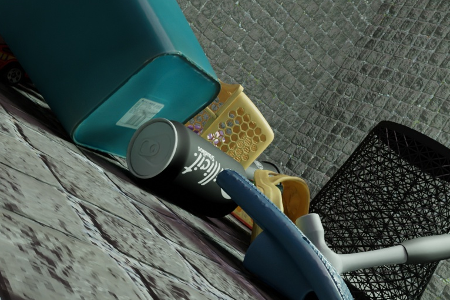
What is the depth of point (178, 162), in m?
0.592
